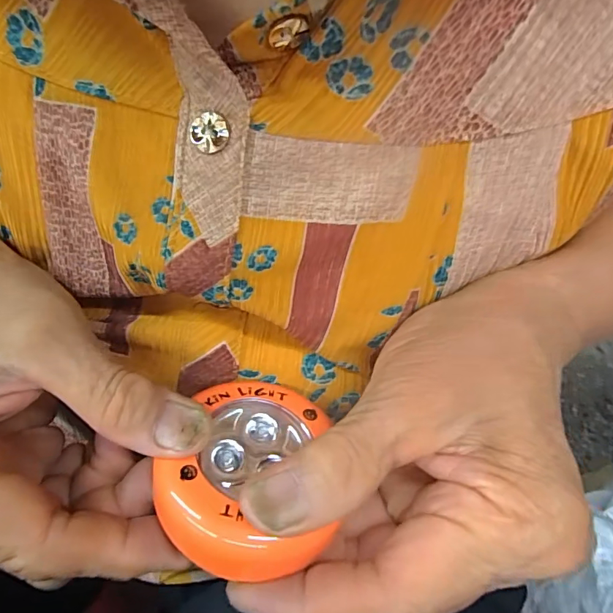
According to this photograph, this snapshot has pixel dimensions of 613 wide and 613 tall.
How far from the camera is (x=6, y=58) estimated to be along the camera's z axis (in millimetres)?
138

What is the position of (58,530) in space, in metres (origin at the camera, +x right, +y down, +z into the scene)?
(-0.073, 0.065, 0.126)

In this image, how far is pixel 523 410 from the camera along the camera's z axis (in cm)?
13.6

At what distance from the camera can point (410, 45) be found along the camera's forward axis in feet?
0.43

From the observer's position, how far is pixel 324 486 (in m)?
0.13

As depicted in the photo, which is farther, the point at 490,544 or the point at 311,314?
the point at 311,314

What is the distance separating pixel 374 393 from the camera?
14.0cm

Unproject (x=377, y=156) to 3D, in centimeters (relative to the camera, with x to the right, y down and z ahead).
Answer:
(2.1, -4.7, 14.2)

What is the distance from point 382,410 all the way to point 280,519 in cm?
4.2

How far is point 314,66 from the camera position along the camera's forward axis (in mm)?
132

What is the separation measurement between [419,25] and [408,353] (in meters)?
0.10

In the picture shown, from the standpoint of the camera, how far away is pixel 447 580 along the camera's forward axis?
12.4 centimetres

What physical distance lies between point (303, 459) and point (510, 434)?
5.9 cm

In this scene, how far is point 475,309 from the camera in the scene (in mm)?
155

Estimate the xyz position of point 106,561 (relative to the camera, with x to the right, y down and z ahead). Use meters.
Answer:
(-0.060, 0.076, 0.130)

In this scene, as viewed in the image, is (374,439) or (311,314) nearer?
(374,439)

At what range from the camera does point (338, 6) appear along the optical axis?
0.12m

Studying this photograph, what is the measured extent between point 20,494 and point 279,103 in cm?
13.9

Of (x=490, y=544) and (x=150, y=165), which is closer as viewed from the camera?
(x=490, y=544)

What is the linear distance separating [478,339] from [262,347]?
0.259 ft

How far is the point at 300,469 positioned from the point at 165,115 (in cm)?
11.9
